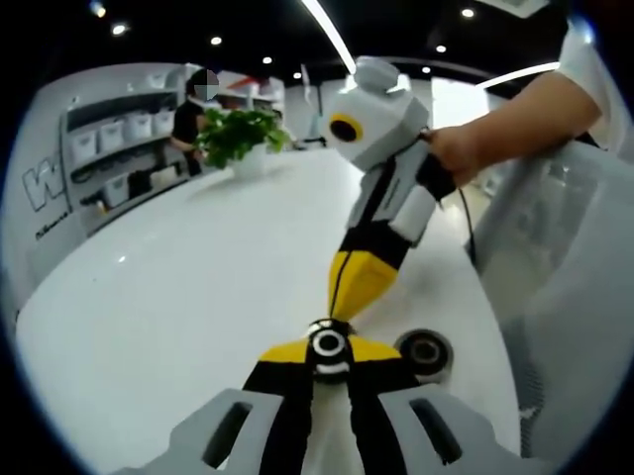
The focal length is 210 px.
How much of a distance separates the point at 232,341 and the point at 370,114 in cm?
19.7

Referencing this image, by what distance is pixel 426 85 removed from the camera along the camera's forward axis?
3.49 meters

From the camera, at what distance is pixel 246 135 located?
24.19 inches

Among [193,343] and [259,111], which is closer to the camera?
[193,343]

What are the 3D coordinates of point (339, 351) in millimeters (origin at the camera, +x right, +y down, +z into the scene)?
(9, 64, 113)

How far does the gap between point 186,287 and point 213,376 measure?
0.13 meters

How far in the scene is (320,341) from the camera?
0.400 feet

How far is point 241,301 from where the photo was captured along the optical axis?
0.606 ft

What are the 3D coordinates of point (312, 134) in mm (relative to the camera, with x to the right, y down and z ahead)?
(-116, -1089, 1900)

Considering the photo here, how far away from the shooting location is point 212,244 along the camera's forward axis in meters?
0.29

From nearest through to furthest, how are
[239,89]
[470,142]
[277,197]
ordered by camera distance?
[470,142]
[277,197]
[239,89]

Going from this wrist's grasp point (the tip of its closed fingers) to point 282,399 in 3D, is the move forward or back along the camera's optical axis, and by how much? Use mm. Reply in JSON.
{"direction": "back", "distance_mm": 58}

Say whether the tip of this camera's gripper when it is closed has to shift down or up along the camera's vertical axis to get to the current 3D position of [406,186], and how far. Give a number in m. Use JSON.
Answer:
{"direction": "up", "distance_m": 0.093}

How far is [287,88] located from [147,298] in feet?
18.22

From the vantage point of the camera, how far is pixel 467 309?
0.492ft

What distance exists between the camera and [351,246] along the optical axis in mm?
156

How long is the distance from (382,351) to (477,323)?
0.11 m

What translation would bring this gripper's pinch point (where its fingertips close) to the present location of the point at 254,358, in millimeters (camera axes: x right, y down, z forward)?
(-54, 25, 15)

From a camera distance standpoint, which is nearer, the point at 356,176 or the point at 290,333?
the point at 290,333

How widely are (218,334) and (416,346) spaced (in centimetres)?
15.1

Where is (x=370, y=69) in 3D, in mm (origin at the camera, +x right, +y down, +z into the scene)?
(33, -124, 110)

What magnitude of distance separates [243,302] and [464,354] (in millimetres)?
194

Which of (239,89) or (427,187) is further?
(239,89)

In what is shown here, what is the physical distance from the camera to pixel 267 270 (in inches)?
8.91

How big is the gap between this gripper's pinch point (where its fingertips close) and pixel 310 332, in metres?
0.02

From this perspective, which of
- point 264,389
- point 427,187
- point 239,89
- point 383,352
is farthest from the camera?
point 239,89

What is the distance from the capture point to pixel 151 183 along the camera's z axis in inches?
62.62
